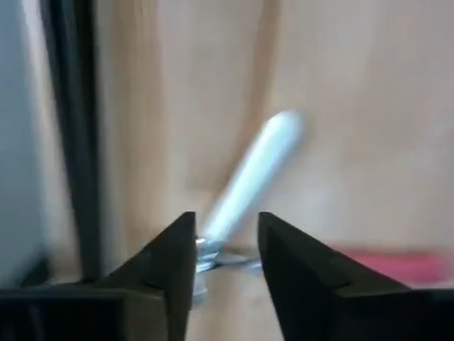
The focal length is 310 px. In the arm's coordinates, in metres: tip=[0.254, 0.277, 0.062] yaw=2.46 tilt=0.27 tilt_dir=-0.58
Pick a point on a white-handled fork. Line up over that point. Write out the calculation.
White-handled fork: pixel (257, 166)
Where the gripper would land: (251, 170)
Error right in the image ≈ 0.003 m
Error up in the image ≈ 0.003 m
Image right, in the arm's axes = (cos(yaw), sin(yaw)) = (cos(2.46), sin(2.46)) = (-0.777, 0.630)
Image up, in the arm's axes = (-sin(yaw), cos(yaw)) = (-0.630, -0.777)
Move = error right × image right + error up × image up = 0.003 × (-0.777, 0.630) + 0.003 × (-0.630, -0.777) = (-0.004, 0.000) m
Target = tip + move = (0.254, 0.277) + (-0.004, 0.000) = (0.250, 0.277) m
Distance to move = √((-0.004)² + 0.000²) = 0.004 m
Lined up to begin with (within 0.02 m)? 0.004 < 0.02, so yes
